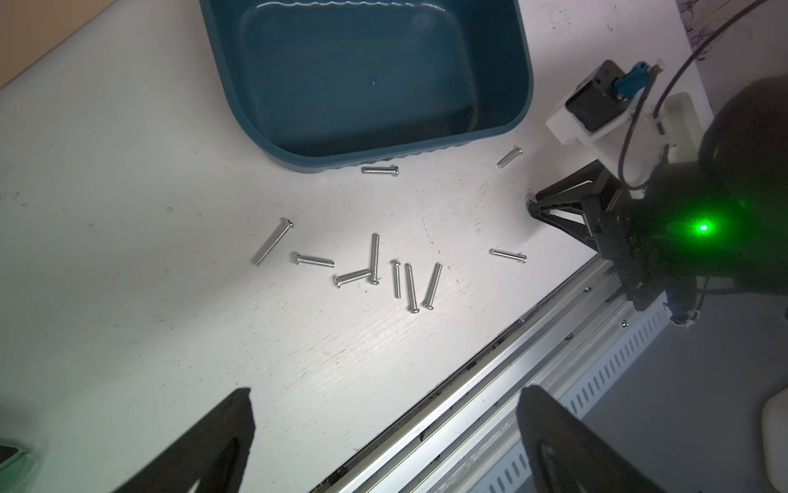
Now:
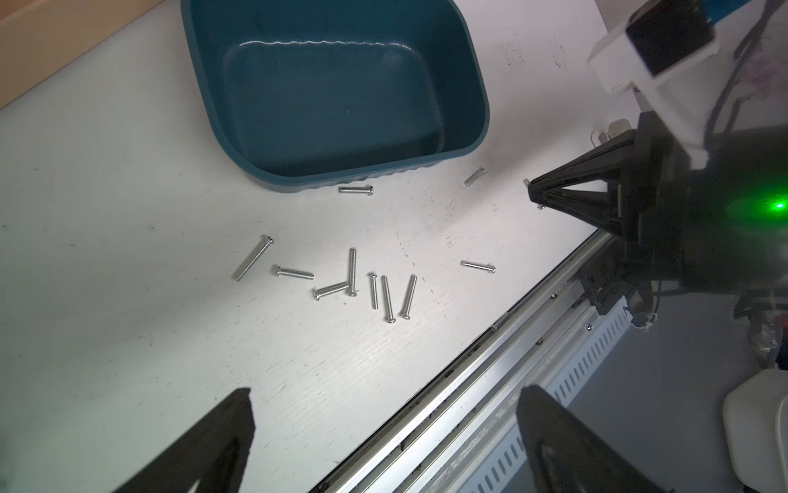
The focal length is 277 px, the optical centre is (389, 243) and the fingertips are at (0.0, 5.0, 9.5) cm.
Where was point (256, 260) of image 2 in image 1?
[275, 244]
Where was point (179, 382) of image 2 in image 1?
[200, 366]
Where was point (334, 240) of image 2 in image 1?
[356, 225]
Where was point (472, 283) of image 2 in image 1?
[501, 273]
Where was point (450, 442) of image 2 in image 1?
[471, 435]
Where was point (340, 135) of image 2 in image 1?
[364, 110]
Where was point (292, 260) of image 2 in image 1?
[312, 245]
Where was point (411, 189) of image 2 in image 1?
[439, 170]
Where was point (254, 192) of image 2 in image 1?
[273, 171]
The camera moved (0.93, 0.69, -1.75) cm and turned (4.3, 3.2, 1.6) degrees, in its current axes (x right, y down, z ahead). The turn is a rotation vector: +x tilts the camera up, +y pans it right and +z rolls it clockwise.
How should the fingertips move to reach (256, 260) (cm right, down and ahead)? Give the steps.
Same point in image 1: (275, 244)
Lens distortion: small
Without the rotation = (275, 244) rotated by (-4.3, -3.2, -1.6) degrees = (256, 269)
Parallax in y = 269 - 260 = 9 px, too small to triangulate
Depth ≈ 23.8 cm
Right of the camera = (x - centre x) · depth / focal length = (256 - 389) · 23.8 / 277 = -11.4 cm
Down from the camera = (y - centre y) · depth / focal length = (260 - 243) · 23.8 / 277 = 1.5 cm
Offset = (right, down, depth) - fingertips = (-11.4, 1.5, 23.8) - (0.0, 5.0, 9.5) = (-11.4, -3.5, 14.3) cm
Between the fingers? no
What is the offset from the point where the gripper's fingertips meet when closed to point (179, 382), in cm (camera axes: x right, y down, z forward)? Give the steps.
Same point in image 1: (200, 366)
Lens distortion: small
Without the rotation = (200, 366) rotated by (-4.3, -3.2, -1.6) degrees = (172, 404)
Parallax in y = 404 - 382 = 22 px
Pixels from centre = 404 - 243 = 161 px
Depth = (focal length · move down - pixels from centre · move ahead) / parallax = (277 · 0.69 - 161 · (-1.75)) / 22 = (191.13 - (-281.75)) / 22 = 472.88 / 22 = 21.5 cm
Right of the camera ≈ -16.4 cm
Down from the camera ≈ 10.2 cm
Offset = (right, down, depth) - fingertips = (-16.4, 10.2, 21.5) - (0.0, 5.0, 9.5) = (-16.4, 5.2, 12.0) cm
Between the fingers? no
